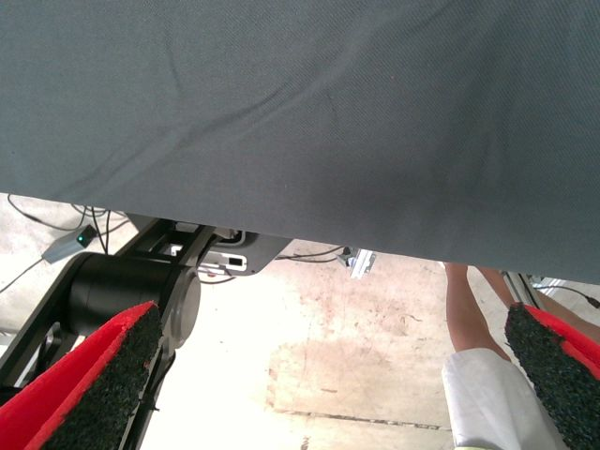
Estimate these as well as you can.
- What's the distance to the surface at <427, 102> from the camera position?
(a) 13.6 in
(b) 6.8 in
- b
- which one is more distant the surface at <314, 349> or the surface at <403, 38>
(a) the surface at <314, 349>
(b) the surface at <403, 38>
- a
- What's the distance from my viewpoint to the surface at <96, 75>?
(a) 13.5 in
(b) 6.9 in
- b
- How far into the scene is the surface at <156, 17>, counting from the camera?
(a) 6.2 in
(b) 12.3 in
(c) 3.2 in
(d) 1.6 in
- a
